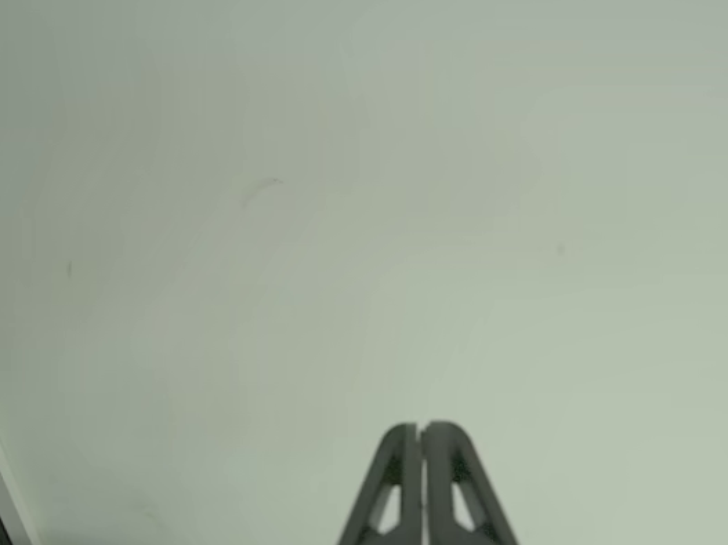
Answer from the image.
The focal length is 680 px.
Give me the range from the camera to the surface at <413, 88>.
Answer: 52.5 centimetres
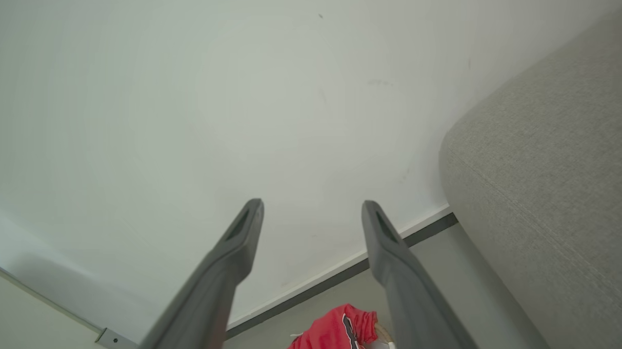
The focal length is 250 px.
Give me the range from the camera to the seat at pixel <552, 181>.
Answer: 22.9 centimetres
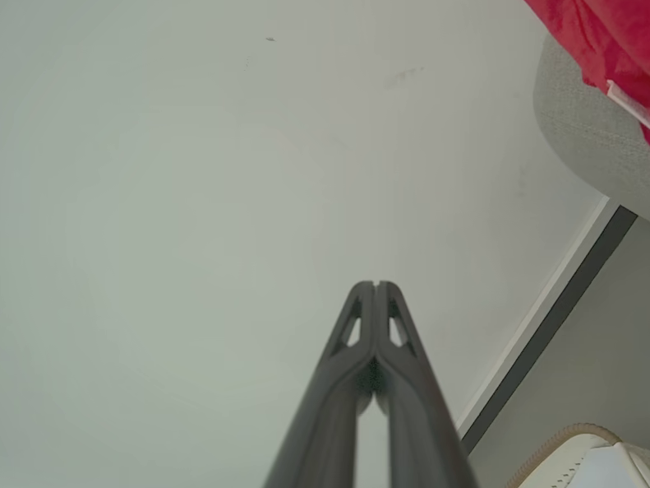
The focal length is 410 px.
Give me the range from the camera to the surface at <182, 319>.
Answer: 67.4 centimetres
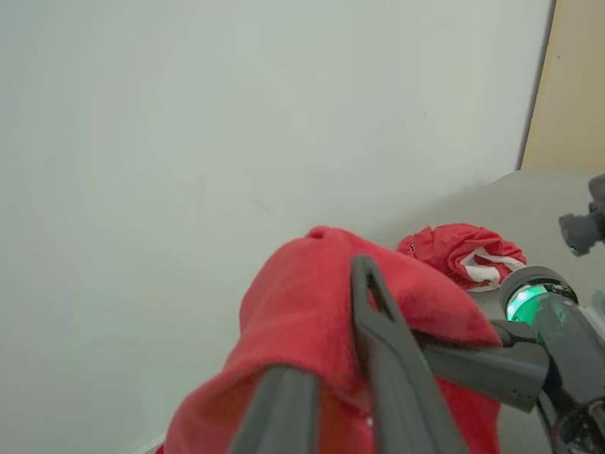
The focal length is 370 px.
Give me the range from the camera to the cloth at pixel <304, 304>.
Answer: 8.6 centimetres
